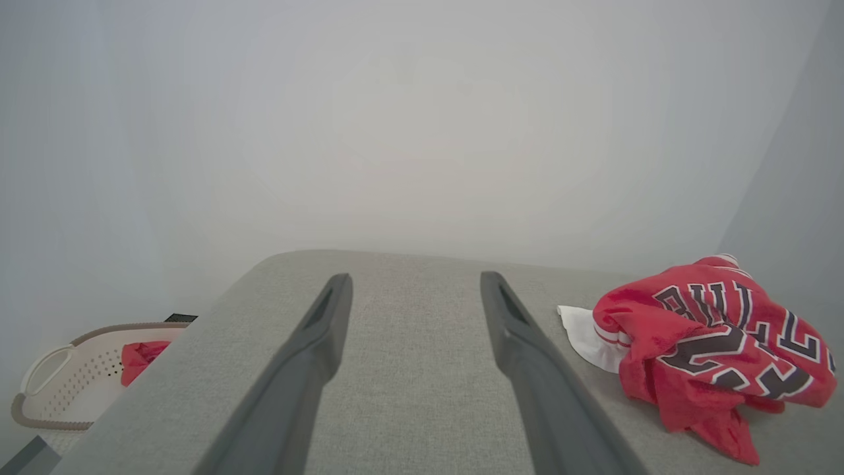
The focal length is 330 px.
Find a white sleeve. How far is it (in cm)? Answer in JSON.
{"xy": [602, 351], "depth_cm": 33.2}
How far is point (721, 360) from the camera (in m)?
0.235
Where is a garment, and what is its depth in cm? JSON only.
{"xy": [725, 351], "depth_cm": 23.6}
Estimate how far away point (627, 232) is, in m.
0.711
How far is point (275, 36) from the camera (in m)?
0.562
